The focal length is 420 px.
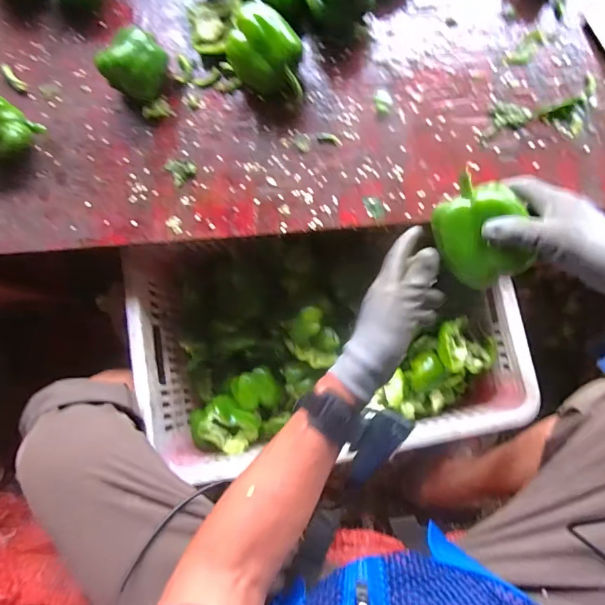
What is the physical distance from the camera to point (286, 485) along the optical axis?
1.126 ft

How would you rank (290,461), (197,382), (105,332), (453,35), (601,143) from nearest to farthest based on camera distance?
1. (290,461)
2. (601,143)
3. (453,35)
4. (197,382)
5. (105,332)

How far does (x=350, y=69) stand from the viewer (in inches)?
21.31

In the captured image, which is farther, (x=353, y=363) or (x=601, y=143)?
(x=601, y=143)

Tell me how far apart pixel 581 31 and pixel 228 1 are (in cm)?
45.0

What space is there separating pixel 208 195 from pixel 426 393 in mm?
396

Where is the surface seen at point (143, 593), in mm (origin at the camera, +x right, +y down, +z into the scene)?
(-146, 271, 396)

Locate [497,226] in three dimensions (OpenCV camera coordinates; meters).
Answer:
(0.170, -0.066, 0.347)

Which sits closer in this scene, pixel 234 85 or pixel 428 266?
pixel 428 266

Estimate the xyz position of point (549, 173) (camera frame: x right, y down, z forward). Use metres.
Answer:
(0.296, -0.154, 0.475)

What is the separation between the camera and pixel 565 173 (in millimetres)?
468

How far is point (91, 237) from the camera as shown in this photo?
1.803ft

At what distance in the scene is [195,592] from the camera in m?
0.30

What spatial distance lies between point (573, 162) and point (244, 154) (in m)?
0.40

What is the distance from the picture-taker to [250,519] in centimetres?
33.0

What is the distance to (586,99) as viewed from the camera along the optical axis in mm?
481

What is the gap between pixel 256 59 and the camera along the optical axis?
0.50m

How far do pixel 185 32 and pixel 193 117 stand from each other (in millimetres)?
123

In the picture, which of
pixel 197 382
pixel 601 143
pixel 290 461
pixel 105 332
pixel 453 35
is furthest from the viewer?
pixel 105 332

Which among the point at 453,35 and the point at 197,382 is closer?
the point at 453,35

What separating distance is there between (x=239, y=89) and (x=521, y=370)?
523 millimetres

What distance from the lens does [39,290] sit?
0.91 meters

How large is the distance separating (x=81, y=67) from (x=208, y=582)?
626 millimetres
